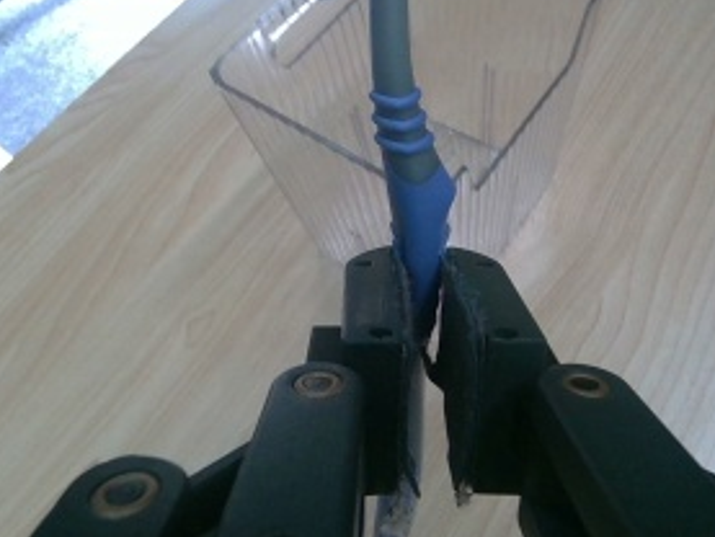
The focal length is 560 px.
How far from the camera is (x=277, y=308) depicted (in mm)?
271

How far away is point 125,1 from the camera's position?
1492 mm

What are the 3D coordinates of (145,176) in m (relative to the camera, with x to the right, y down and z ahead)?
(-0.123, -0.053, 0.329)

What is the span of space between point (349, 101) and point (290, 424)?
0.669ft

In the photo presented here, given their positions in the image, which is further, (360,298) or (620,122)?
(620,122)

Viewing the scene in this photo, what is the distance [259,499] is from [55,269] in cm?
29.9

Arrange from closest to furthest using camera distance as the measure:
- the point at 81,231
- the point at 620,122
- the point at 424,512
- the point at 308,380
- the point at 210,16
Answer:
the point at 308,380
the point at 424,512
the point at 620,122
the point at 81,231
the point at 210,16

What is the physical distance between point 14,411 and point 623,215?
0.306m

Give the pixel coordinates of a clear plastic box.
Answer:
(517, 112)

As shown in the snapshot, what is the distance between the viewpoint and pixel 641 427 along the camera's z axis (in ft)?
0.207

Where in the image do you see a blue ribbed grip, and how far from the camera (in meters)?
(414, 189), 0.093 meters

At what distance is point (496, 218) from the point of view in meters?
0.222

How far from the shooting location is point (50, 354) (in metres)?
0.282

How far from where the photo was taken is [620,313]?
0.239 m

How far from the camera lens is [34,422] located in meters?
0.266

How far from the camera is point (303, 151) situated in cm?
18.3

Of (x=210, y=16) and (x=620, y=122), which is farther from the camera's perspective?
(x=210, y=16)

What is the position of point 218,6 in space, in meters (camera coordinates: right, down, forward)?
(-0.097, -0.183, 0.395)

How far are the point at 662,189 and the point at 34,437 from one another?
318 millimetres
